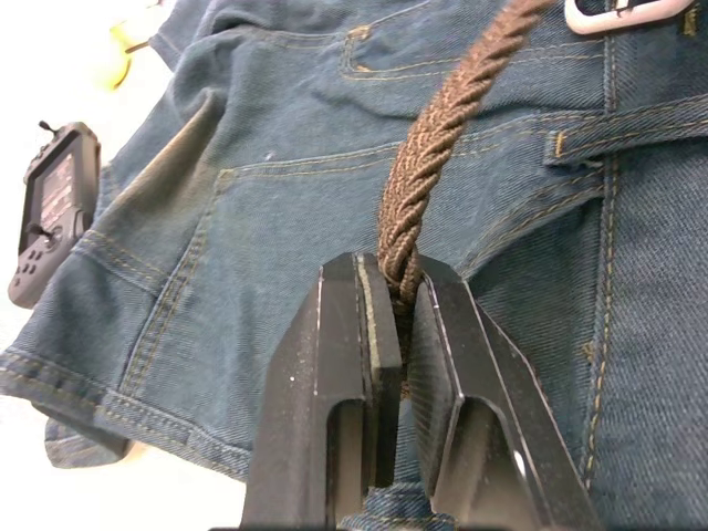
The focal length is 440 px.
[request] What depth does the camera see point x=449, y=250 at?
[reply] Approximately 15.0 centimetres.
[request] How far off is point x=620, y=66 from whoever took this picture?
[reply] I'd say 13.5 centimetres.
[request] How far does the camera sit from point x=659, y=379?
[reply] 10.3 centimetres.
